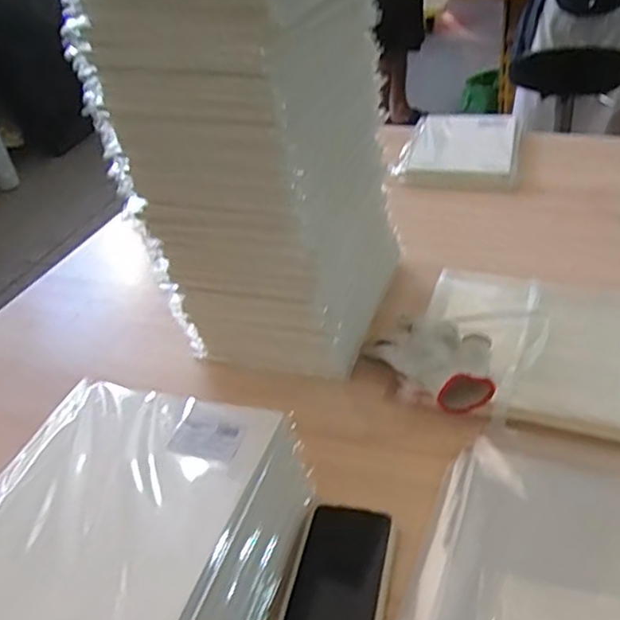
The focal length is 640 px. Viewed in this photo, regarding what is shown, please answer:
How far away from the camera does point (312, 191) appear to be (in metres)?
0.634

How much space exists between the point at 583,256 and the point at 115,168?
720 millimetres

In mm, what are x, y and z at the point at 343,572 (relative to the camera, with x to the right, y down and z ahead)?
(36, 278, 696)

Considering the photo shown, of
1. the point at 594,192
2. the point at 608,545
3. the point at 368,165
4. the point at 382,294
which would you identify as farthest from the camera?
the point at 594,192

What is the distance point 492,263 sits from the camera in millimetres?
980

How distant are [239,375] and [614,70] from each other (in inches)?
65.49

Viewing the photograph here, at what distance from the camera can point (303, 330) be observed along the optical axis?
2.364ft

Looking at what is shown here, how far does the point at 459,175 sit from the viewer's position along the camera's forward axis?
44.40 inches

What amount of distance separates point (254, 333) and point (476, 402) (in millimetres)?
272

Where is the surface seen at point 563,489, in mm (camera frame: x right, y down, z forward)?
(244, 172, 611)

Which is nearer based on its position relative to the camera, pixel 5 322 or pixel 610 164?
pixel 5 322

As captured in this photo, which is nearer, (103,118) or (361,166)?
(103,118)

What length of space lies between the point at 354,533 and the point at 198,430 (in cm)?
24.9

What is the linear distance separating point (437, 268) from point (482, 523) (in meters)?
0.434

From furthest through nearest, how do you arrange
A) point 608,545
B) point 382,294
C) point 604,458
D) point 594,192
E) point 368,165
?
point 594,192
point 382,294
point 368,165
point 604,458
point 608,545

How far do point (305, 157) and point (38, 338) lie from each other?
58.0cm

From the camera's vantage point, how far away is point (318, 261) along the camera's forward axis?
0.684 m

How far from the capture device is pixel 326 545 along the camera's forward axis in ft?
2.261

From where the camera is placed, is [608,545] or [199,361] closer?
[608,545]

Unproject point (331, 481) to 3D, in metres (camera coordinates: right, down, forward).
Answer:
(0.022, 0.165, 0.630)

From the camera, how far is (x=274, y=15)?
50.4cm

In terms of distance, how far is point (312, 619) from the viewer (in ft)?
2.250

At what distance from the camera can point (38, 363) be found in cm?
98.3
